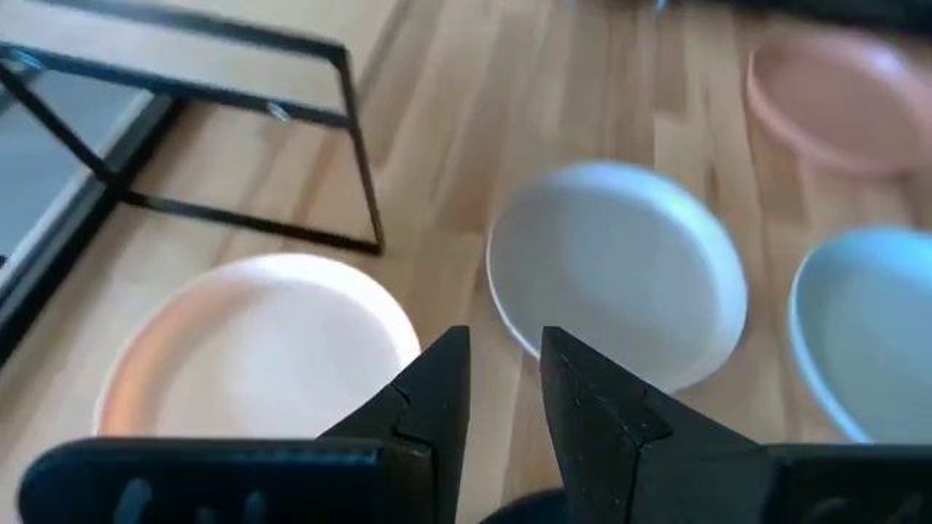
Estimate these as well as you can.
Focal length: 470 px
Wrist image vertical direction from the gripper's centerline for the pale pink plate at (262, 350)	Down.
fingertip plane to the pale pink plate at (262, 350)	17.6 centimetres.
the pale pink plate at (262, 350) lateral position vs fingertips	14.7 centimetres to the left.
